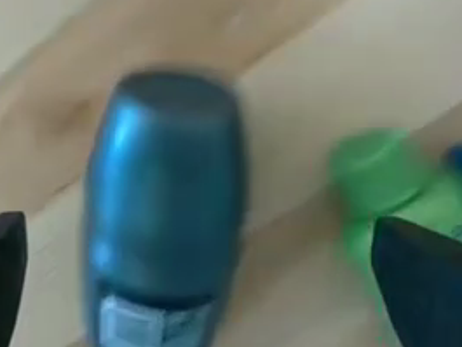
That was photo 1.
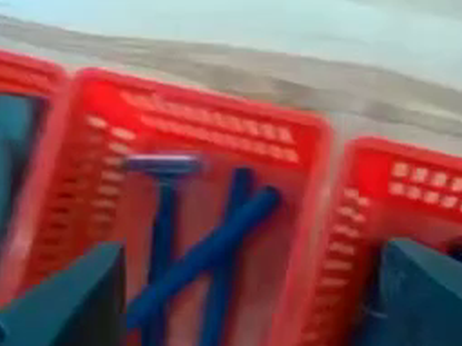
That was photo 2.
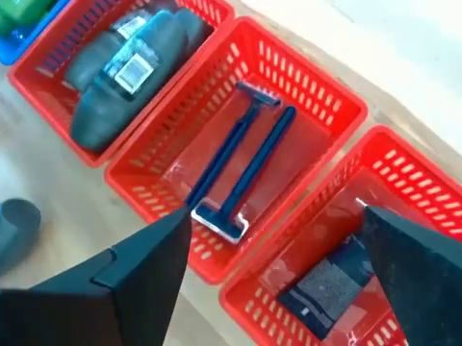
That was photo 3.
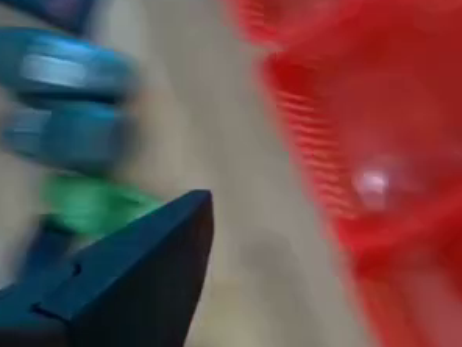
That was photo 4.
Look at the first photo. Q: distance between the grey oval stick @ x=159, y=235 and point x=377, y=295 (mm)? Straight line: 80 mm.
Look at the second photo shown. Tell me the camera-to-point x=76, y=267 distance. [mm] 92 mm or so.
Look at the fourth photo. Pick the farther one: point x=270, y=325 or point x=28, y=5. Point x=28, y=5 is the farther one.
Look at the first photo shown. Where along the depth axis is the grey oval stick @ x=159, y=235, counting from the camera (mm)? I'd say 140 mm.
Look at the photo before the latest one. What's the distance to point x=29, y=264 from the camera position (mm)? 296 mm or so.
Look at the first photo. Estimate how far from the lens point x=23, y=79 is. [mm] Depth: 167 mm.
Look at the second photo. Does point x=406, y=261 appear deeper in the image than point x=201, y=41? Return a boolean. false
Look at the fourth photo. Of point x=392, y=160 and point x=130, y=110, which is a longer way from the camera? Point x=130, y=110 is further.
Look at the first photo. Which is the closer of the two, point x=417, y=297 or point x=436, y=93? point x=417, y=297
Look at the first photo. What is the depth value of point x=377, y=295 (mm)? It's roughly 185 mm from the lens.
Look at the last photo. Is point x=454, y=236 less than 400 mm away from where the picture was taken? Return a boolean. true
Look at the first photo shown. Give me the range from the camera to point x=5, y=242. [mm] Roughly 90 mm from the viewpoint.
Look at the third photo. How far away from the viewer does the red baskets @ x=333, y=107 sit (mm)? Looks like 218 mm.
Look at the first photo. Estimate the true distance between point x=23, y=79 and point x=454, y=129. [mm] approx 131 mm
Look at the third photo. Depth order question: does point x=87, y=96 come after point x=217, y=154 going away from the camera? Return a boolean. false
